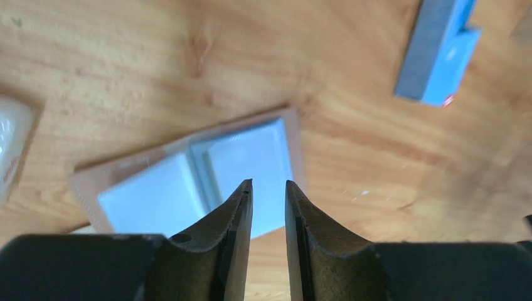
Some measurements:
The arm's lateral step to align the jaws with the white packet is 0.132 m left.
